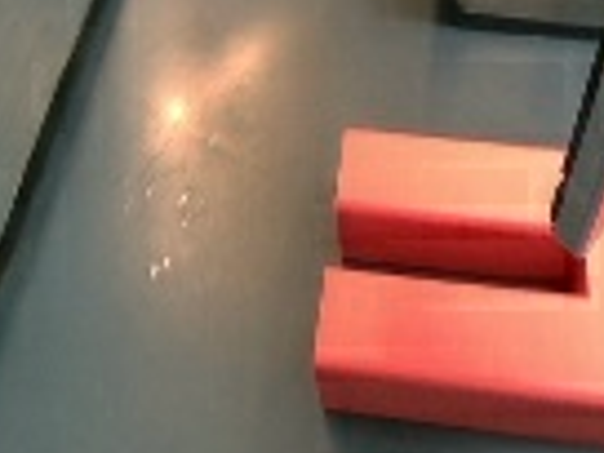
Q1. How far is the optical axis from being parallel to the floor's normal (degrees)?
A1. 33

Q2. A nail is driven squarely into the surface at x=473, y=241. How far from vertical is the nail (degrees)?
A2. 87

